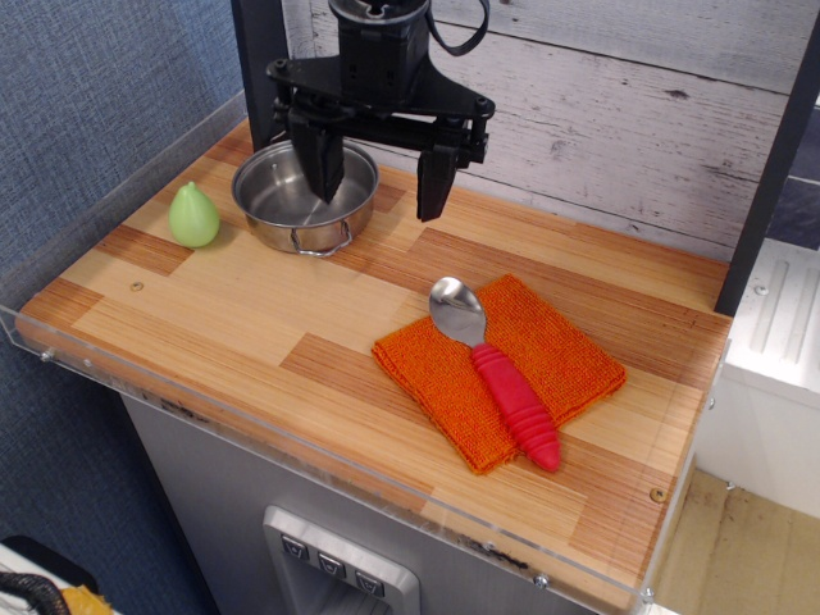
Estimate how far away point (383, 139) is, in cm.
35.8
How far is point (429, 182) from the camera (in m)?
0.36
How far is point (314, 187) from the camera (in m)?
0.38
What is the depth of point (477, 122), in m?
0.34
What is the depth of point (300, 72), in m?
0.35
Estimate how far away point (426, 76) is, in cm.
34.7
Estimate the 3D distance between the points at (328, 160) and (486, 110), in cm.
8.4
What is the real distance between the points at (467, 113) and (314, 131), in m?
0.07
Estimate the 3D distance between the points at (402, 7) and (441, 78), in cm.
5.2
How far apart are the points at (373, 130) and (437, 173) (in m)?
0.04
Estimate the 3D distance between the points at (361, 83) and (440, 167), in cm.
5.1
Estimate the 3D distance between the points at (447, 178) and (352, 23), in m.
0.09
